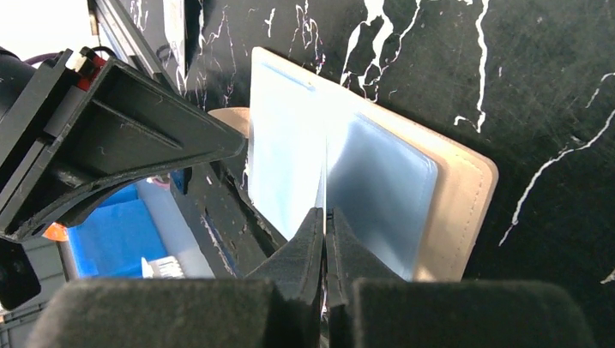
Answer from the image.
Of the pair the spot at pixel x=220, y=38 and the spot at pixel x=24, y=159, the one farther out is the spot at pixel x=220, y=38.
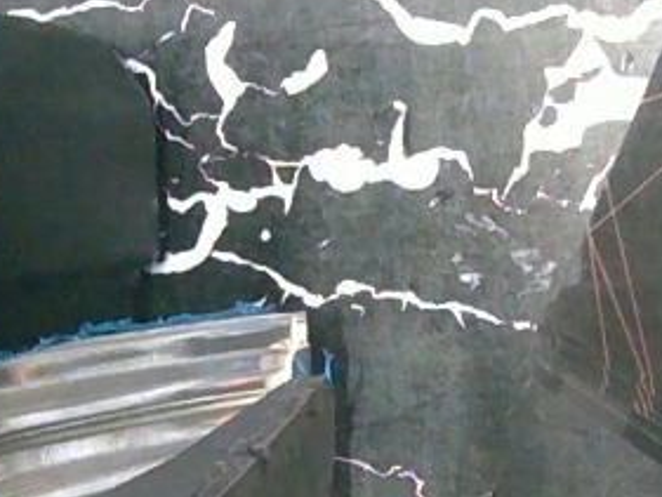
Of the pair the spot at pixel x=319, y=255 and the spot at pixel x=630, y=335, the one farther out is the spot at pixel x=319, y=255.
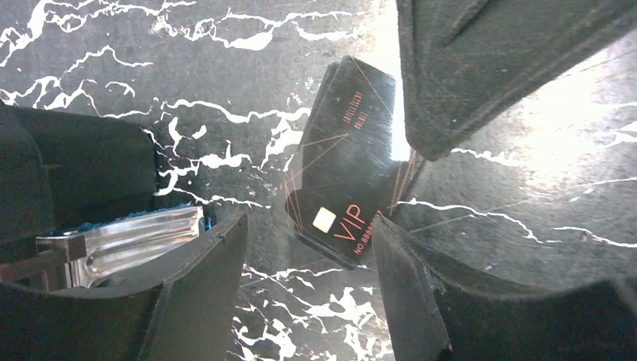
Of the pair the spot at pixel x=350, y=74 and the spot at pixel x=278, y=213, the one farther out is the spot at pixel x=278, y=213.
